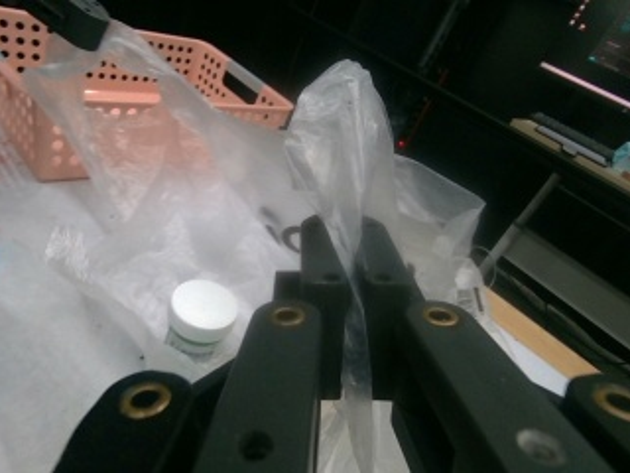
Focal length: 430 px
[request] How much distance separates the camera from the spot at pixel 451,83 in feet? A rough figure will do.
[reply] 7
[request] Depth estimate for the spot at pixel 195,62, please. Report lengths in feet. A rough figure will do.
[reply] 2
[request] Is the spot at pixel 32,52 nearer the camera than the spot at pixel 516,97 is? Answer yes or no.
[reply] Yes
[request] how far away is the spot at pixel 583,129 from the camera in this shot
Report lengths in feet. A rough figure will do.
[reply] 5
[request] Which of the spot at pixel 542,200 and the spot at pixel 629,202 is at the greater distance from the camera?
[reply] spot at pixel 542,200
